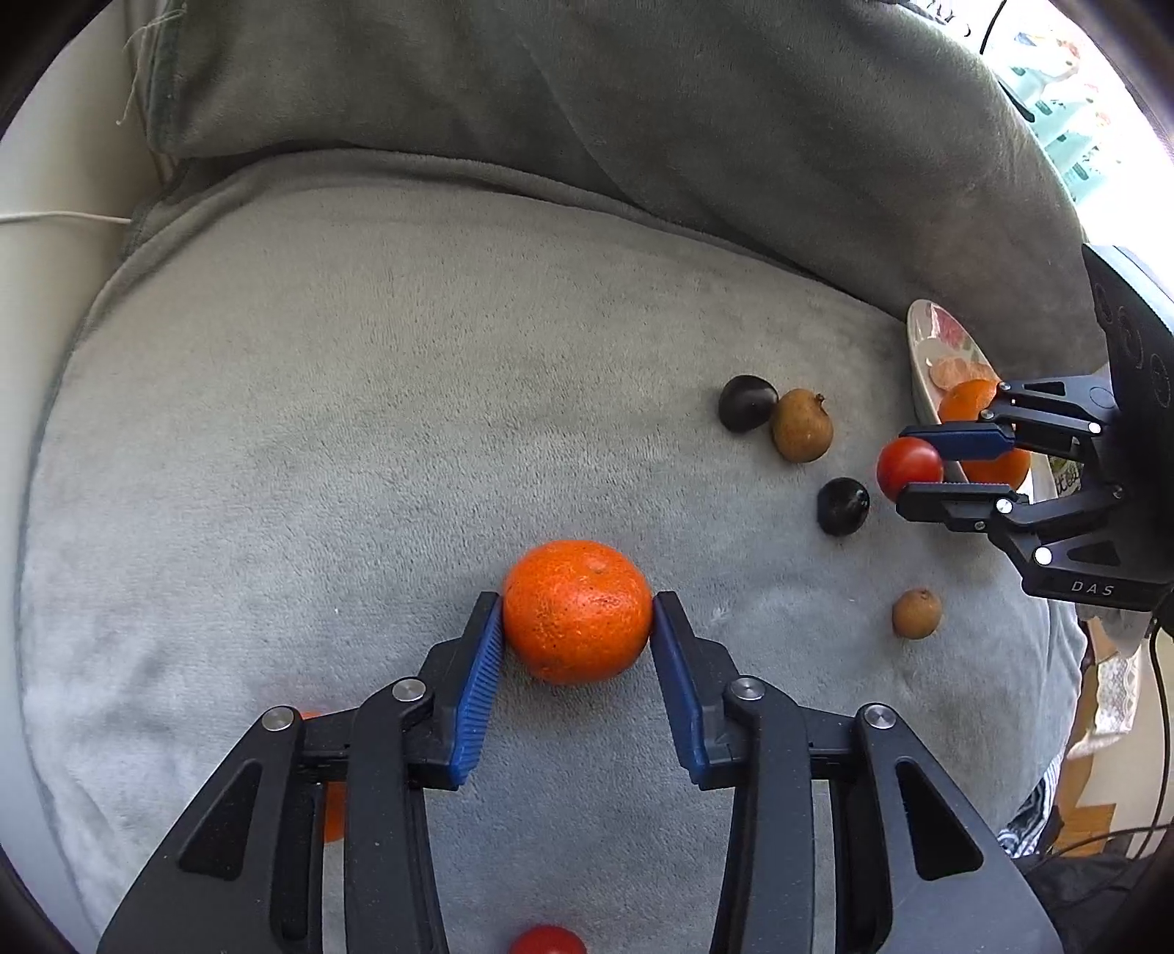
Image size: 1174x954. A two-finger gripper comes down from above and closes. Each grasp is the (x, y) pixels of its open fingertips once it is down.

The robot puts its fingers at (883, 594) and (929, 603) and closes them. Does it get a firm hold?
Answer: Yes

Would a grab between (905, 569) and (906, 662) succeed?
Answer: Yes

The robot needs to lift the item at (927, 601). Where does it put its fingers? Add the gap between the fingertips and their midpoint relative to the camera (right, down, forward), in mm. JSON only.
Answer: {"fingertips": [[903, 570], [909, 661]], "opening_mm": 44, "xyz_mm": [155, 61, 165]}

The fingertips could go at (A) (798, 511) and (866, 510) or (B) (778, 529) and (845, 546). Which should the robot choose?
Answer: A

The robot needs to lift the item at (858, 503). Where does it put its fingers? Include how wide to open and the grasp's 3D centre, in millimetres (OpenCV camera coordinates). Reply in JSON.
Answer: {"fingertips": [[784, 501], [875, 514]], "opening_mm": 61, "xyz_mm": [110, 10, 171]}

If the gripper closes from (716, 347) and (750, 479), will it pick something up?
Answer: Yes

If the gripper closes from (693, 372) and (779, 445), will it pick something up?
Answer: No

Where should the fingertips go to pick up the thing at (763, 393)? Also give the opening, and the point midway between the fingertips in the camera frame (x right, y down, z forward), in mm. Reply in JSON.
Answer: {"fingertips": [[728, 363], [748, 462]], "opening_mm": 46, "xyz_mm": [65, -31, 172]}

